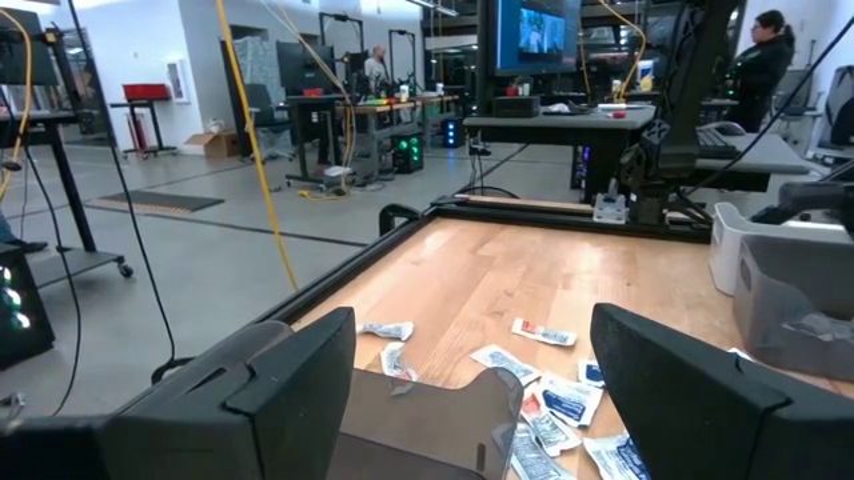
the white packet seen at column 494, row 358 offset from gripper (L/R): Right: 0.047 m
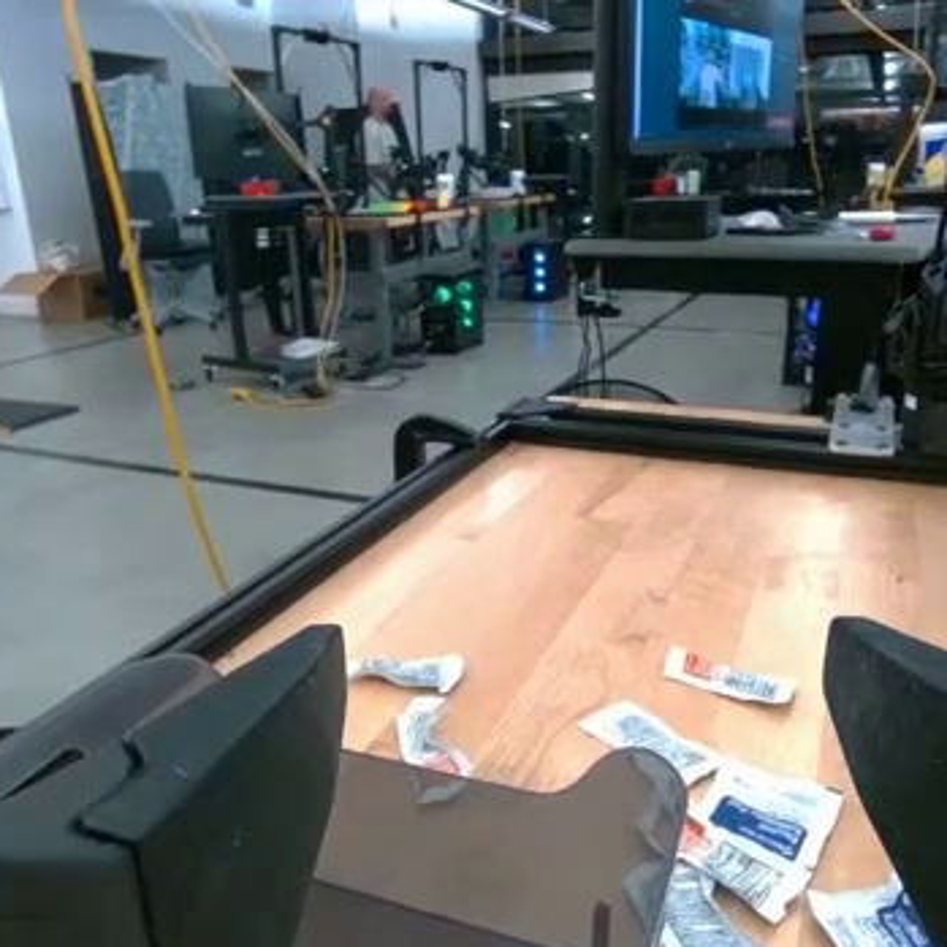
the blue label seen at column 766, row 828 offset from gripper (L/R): Right: 0.091 m
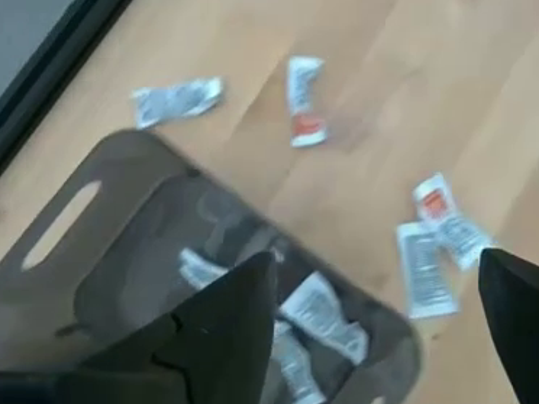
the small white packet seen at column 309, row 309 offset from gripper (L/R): Left: 0.025 m
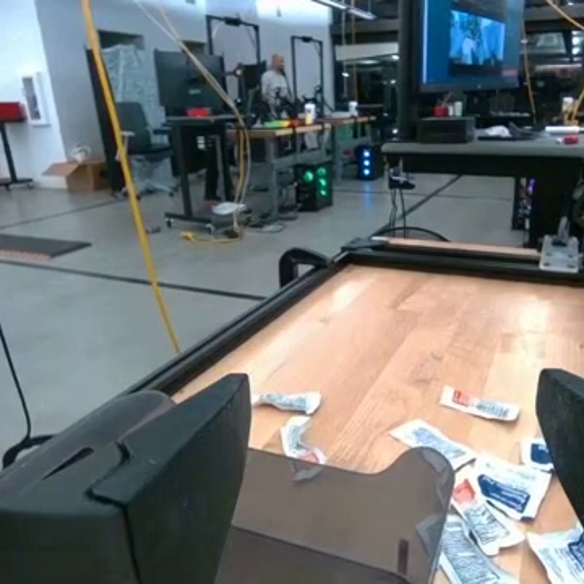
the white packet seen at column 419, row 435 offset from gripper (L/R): Right: 0.047 m
